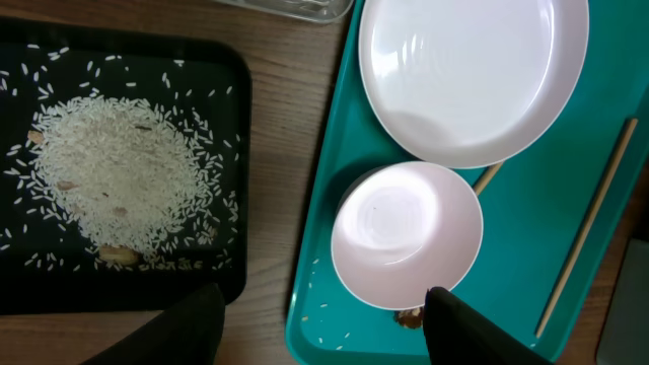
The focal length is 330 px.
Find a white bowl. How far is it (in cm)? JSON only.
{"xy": [407, 236], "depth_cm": 29.5}
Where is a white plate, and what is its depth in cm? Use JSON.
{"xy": [472, 62], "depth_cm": 26.5}
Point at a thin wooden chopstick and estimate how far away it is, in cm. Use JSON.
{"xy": [632, 123], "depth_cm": 30.5}
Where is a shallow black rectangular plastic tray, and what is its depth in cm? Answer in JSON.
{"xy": [59, 290], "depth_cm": 24.8}
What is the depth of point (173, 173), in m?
0.245
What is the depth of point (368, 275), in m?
0.278
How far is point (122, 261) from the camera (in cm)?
25.7
